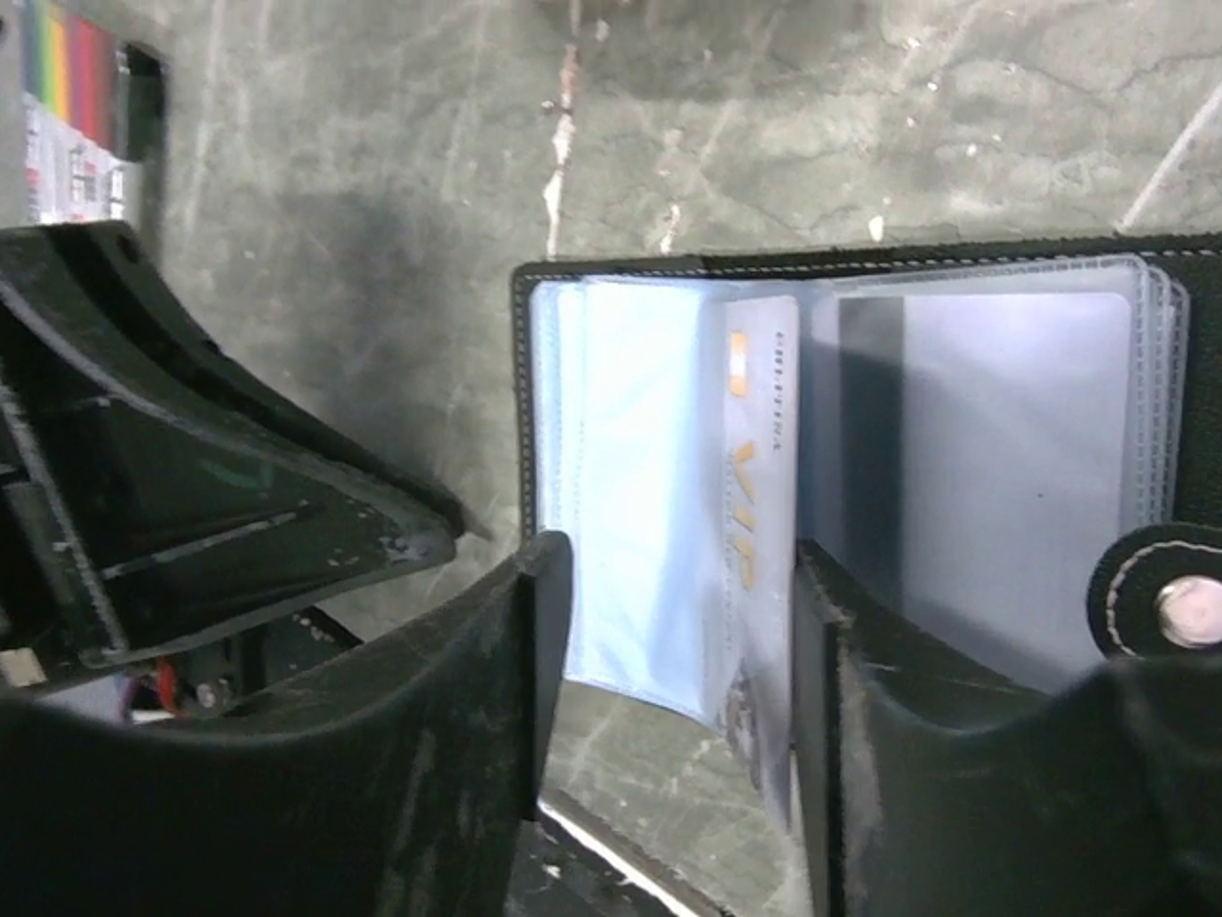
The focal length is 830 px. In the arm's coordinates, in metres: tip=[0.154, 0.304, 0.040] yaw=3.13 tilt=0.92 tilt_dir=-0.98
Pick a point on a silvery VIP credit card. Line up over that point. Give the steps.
Silvery VIP credit card: pixel (757, 516)
Spot straight below the gripper: (696, 550)
Offset right in the image: about 0.016 m
Offset up in the image: about 0.009 m
Image right, in the arm's axes = (cos(yaw), sin(yaw)) = (cos(3.13), sin(3.13)) = (-1.000, 0.012)
Image up, in the arm's axes = (-sin(yaw), cos(yaw)) = (-0.012, -1.000)
Move = offset right * image right + offset up * image up = 0.016 * (-1.000, 0.012) + 0.009 * (-0.012, -1.000) = (-0.016, -0.009) m
Goal = tip + move = (0.154, 0.304) + (-0.016, -0.009) = (0.138, 0.295) m
Distance to move = sqrt((-0.016)^2 + (-0.009)^2) = 0.018 m
Lined up before moving (within 0.02 m)? 0.018 < 0.02, so yes
